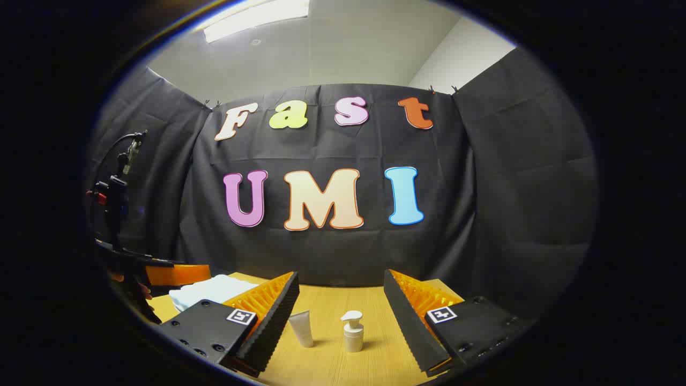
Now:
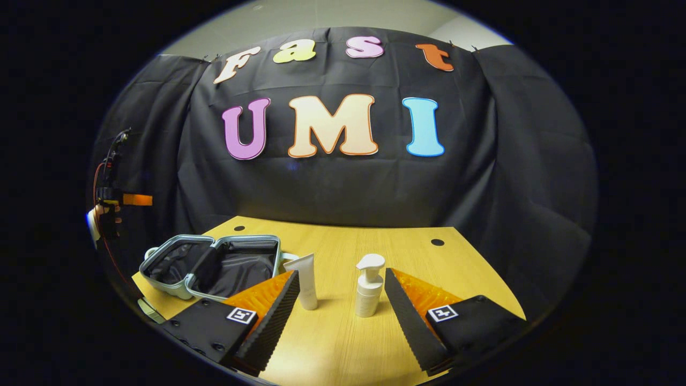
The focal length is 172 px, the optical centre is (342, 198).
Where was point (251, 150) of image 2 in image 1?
[250, 219]
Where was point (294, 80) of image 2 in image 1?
[288, 150]
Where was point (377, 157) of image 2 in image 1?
[363, 229]
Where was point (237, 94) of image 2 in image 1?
[237, 159]
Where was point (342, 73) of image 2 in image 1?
[331, 144]
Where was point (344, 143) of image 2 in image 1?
[334, 219]
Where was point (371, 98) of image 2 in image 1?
[356, 173]
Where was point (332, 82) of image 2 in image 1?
[322, 155]
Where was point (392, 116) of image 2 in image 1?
[375, 188]
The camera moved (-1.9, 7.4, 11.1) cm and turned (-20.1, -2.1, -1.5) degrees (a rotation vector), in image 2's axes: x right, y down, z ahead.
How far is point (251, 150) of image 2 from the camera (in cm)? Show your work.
In image 1: (250, 219)
Lens distortion: too large to triangulate
Estimated depth ~ 68.5 cm
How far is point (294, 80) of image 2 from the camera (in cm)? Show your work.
In image 1: (288, 150)
Lens distortion: too large to triangulate
Estimated depth ~ 60.8 cm
